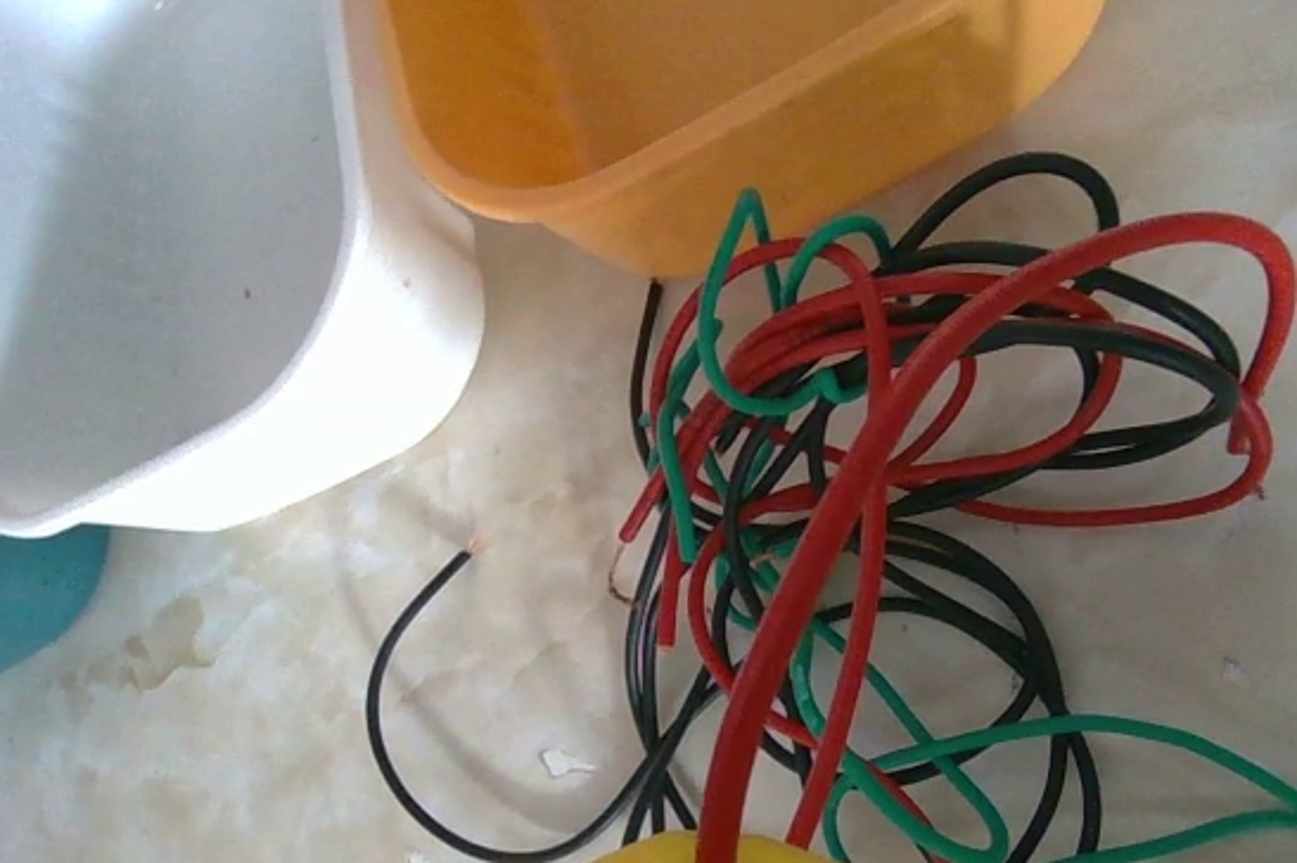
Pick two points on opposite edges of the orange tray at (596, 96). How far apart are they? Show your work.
Physical size ≈ 13.2 cm
Edge pixels: (401, 113), (1008, 113)
Size in pixels = 1008 − 401 = 607 px
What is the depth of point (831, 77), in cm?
16.4
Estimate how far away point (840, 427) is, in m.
0.216
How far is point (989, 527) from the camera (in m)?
0.202
